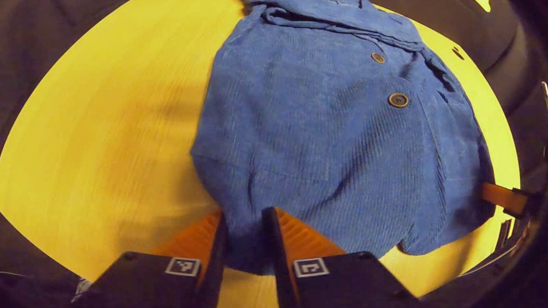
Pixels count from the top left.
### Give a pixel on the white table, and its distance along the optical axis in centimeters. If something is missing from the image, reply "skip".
skip

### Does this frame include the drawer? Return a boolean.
False

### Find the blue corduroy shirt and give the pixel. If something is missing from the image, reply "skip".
(332, 130)

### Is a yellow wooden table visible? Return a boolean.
True

